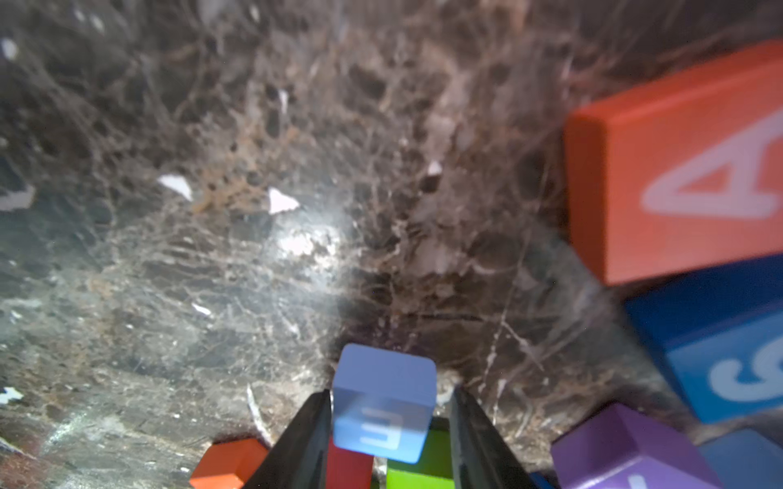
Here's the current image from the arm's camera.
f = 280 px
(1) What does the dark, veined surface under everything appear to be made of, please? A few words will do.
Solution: Polished marble or similar stone
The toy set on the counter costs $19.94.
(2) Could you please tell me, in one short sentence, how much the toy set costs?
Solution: The toy set costs $19.94.
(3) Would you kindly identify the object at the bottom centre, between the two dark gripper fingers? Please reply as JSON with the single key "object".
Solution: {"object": "blue toy block"}
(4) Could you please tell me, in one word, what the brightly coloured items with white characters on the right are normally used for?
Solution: Play
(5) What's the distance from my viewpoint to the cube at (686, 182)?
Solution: 4.4 centimeters.
